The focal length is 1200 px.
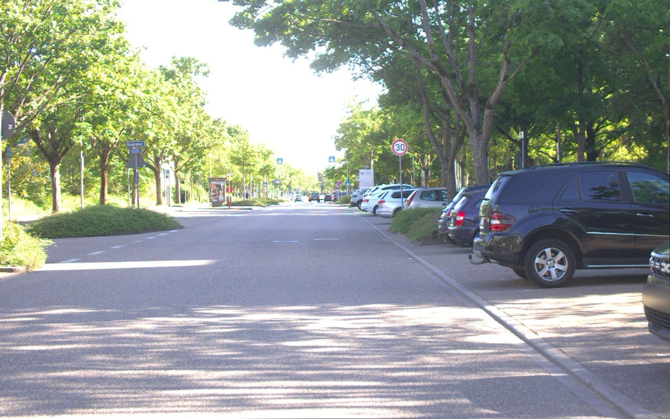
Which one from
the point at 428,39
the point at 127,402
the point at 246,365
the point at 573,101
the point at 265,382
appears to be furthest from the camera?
the point at 573,101

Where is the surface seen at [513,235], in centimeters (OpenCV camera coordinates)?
(262, 44, 1729)

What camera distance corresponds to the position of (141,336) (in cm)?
1228

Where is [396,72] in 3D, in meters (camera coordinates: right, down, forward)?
(2.05, -4.24, 38.31)

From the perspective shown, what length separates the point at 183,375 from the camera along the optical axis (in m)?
9.72

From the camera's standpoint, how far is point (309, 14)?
3144 centimetres

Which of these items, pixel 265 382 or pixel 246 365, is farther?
pixel 246 365

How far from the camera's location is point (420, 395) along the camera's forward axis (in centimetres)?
881

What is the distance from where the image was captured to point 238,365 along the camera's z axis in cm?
1024

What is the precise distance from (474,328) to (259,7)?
1973 centimetres

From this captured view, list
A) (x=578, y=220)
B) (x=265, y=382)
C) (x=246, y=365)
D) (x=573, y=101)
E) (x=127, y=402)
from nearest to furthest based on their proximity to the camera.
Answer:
1. (x=127, y=402)
2. (x=265, y=382)
3. (x=246, y=365)
4. (x=578, y=220)
5. (x=573, y=101)

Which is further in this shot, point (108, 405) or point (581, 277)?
point (581, 277)

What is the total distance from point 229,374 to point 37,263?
13637 millimetres

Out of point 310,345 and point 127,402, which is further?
point 310,345

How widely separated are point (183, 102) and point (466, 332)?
2165 inches

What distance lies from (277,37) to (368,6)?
3913 mm

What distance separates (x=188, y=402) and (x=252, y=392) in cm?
53

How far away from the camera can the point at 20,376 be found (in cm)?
963

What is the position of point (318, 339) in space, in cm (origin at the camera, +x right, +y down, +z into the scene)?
(-14, 133, 1194)

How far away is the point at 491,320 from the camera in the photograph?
13.7 m

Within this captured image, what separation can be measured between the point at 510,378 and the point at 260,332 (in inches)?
147

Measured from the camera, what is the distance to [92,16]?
42206mm

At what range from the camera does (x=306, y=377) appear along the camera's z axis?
9597 millimetres
